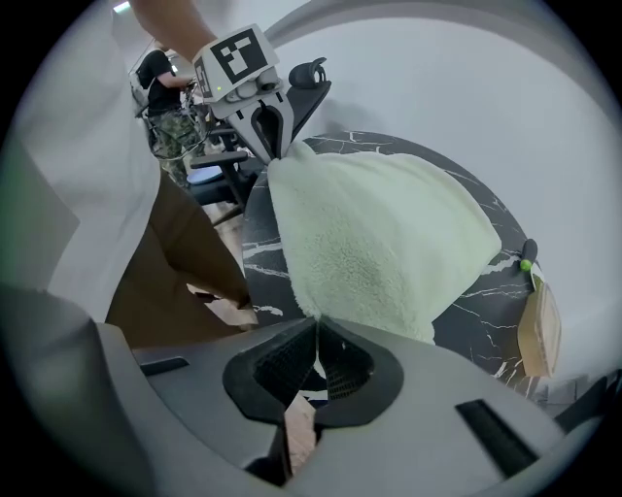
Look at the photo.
**Question:** Estimate the distance from the camera to the fleece at (334, 296). Give it in mm. Digits only.
**Answer:** 124

**Question:** How much farther off is the surface at (275, 273) than the surface at (357, 335)? Give it in mm. Digits only.
**Answer:** 58

**Question:** Say how far the surface at (350, 272) is from the surface at (290, 270). Give it in mm. Digits only.
**Answer:** 56

**Question:** the depth at the surface at (290, 270)? Give it in mm. Digits only.
**Answer:** 137

**Question:** How far away from the viewer does the surface at (340, 248) sit? Give it in mm. Digits only.
**Answer:** 136

**Question:** Range to the surface at (350, 272)? Give it in mm. Digits only.
**Answer:** 130

**Question:** As seen in the photo, which lies farther from the camera: the surface at (316, 335) or the surface at (277, 146)?
**Answer:** surface at (277, 146)

